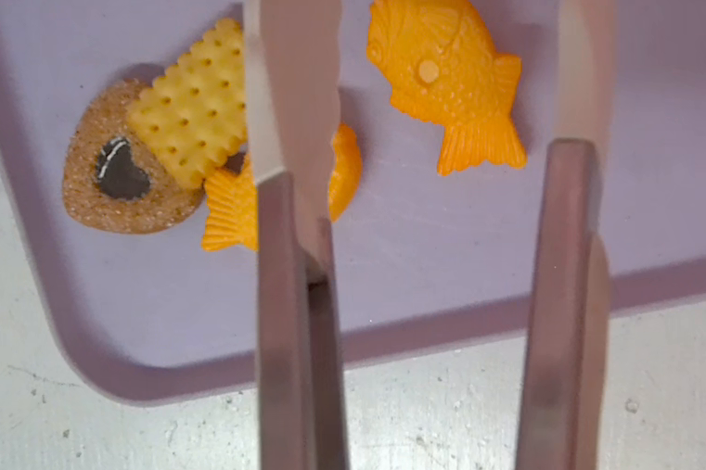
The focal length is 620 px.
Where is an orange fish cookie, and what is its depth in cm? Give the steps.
Pixel: (454, 82)
Opposite edges: (404, 113), (493, 50)
Size in pixels = √((493 - 404)² + (113 - 50)²) = 109 px
True size ≈ 3.4 cm
Depth = focal length × true size / size in pixels = 620 × 3.4 / 109 = 19.3 cm
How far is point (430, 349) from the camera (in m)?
0.215
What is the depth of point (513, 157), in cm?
20.5
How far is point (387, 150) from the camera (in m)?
0.216
